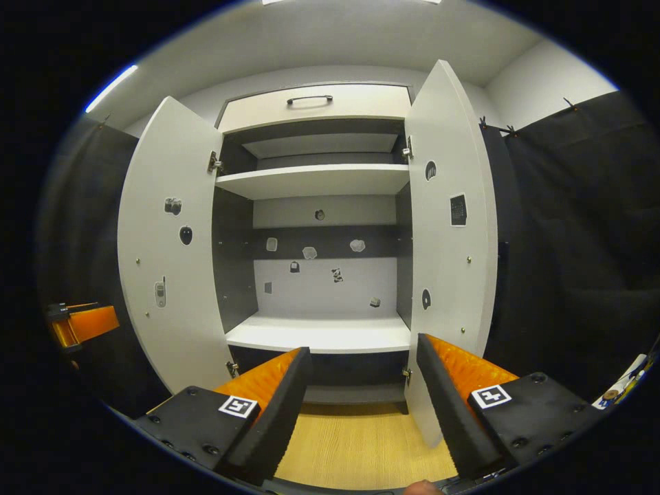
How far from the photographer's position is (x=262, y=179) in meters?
0.561

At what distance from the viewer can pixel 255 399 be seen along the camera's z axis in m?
0.075

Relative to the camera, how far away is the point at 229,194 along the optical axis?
670mm

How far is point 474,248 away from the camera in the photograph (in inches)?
9.09

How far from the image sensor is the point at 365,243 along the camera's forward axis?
910 millimetres

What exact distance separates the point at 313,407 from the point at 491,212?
869 mm

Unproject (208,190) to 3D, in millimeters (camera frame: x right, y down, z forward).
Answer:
(-329, -171, 508)

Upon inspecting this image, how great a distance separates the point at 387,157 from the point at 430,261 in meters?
0.596

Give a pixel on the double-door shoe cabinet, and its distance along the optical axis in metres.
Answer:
(318,206), 0.906 metres

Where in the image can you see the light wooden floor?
(356, 447)

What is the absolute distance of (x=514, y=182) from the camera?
0.658 meters

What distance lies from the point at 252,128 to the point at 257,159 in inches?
12.30

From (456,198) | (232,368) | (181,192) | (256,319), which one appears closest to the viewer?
(456,198)

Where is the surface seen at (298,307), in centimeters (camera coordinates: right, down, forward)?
(-14.6, 29.9, 93.4)

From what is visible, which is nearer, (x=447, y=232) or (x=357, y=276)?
(x=447, y=232)

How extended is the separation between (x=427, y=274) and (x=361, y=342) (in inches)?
13.05

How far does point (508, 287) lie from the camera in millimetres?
676

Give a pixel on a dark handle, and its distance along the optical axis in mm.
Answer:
(309, 97), 461 mm

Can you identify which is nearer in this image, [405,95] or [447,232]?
[447,232]

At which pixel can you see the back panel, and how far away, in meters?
(322, 275), 0.926 meters

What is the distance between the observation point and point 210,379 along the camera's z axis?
1.370 ft
